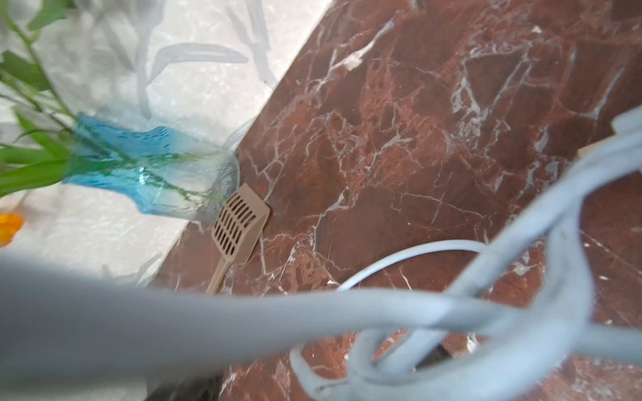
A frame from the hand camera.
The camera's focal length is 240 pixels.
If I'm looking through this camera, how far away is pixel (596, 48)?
Close to 6.5in.

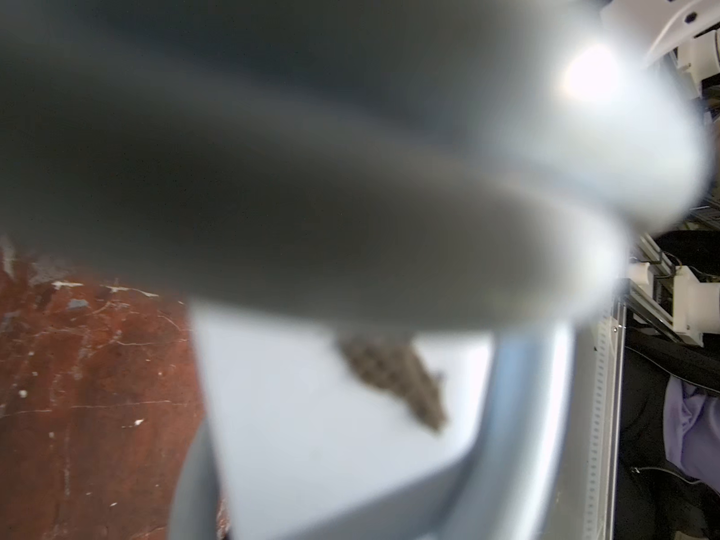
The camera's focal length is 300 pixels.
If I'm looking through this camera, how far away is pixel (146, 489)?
Close to 7.4in.

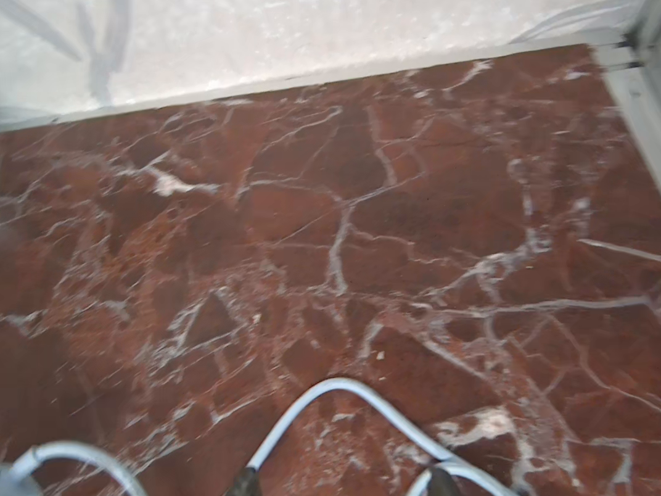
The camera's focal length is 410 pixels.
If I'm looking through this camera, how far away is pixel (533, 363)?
Close to 11.6in.

